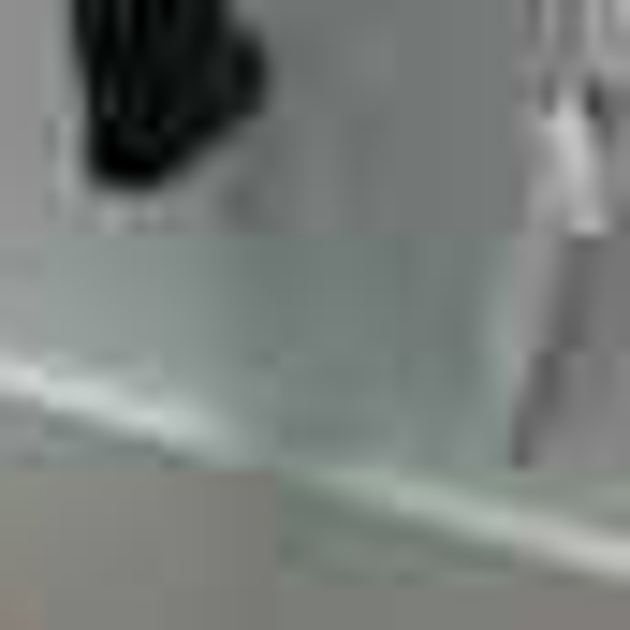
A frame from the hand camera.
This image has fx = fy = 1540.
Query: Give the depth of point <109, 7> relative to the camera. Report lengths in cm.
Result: I'd say 30 cm.
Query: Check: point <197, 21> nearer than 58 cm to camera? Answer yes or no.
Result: Yes
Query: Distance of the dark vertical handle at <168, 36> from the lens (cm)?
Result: About 30 cm.
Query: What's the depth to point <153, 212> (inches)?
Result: The camera is 16 in from point <153, 212>.
